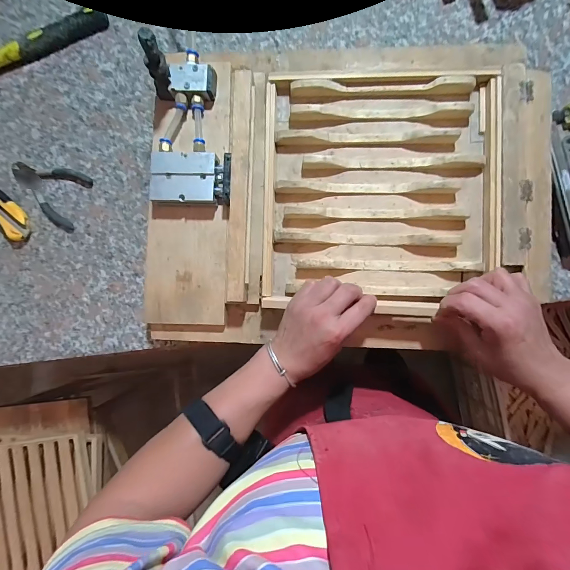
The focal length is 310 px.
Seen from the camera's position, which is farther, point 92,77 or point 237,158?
point 92,77

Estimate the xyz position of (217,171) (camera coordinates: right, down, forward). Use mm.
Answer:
(-86, -146, 401)

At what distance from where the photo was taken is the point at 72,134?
1.563ft

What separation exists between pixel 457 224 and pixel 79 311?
54.5cm

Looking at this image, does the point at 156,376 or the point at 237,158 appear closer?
the point at 237,158

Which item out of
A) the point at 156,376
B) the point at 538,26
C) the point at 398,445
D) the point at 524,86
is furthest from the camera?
the point at 156,376

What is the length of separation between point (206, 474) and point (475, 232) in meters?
0.412

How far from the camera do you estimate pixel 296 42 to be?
456mm

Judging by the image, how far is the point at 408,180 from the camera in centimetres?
39.2

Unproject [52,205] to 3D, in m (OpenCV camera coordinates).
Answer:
(-0.353, -0.121, 0.474)

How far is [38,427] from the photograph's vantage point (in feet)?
2.169

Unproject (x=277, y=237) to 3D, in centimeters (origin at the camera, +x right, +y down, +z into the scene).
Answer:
(-1.0, -6.0, 39.3)

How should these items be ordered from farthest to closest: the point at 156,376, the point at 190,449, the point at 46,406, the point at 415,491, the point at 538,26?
the point at 156,376 > the point at 46,406 > the point at 538,26 > the point at 190,449 > the point at 415,491

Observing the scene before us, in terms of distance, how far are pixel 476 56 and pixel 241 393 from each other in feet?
1.711

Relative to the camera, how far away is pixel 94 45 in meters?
0.476

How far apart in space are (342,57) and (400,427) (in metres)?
0.461

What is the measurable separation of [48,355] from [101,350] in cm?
8.1

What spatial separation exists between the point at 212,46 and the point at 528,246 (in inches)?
20.08

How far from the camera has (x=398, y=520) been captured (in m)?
0.166

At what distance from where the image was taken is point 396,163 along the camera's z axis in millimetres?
395

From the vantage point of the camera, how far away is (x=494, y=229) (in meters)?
0.376

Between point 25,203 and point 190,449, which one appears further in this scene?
point 25,203

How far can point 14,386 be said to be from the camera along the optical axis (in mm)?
1401
